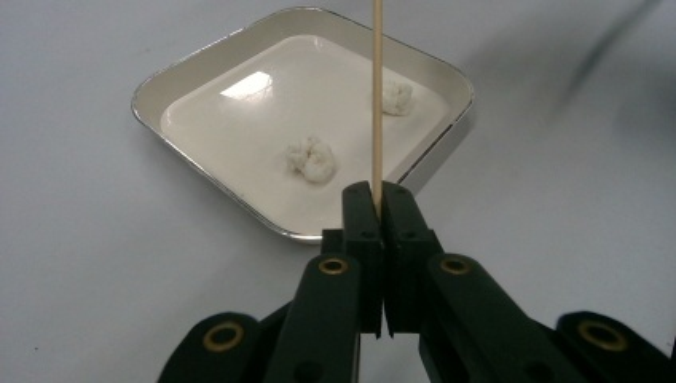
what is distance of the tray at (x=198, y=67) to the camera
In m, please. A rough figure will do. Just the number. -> 0.21
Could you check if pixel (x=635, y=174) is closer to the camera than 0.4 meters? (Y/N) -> Y
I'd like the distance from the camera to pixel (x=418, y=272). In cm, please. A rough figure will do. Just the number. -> 7
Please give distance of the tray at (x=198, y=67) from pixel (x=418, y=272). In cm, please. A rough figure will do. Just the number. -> 20
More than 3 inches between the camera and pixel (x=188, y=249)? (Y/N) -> Y
